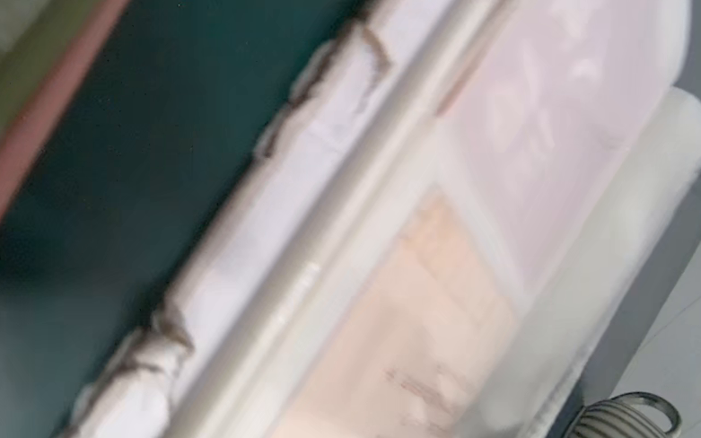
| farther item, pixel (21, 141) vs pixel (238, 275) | Pixel (238, 275) |
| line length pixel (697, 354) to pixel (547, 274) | 638mm |
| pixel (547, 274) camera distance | 268mm |
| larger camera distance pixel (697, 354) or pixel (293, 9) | Pixel (697, 354) |
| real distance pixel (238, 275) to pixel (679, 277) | 776mm |
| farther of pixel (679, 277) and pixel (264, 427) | Pixel (679, 277) |
